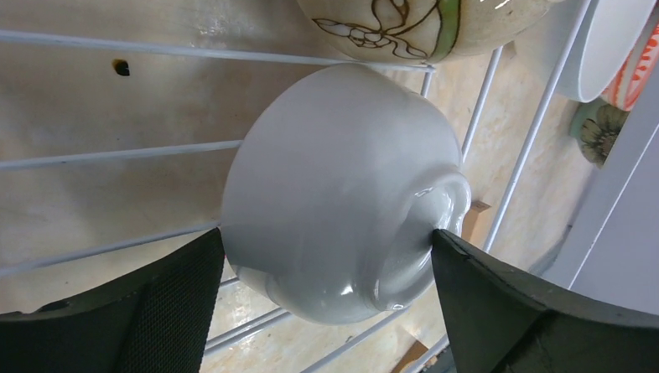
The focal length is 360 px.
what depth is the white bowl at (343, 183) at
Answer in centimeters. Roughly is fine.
Somewhere near 11 cm.
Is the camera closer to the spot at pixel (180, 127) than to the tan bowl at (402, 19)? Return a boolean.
False
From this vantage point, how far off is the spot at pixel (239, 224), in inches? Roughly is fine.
Approximately 5 in.
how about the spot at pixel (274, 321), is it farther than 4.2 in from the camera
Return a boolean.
True
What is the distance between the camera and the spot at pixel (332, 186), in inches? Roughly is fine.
Depth: 4 in.
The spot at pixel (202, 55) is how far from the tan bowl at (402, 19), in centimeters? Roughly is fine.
It comes to 7 cm.
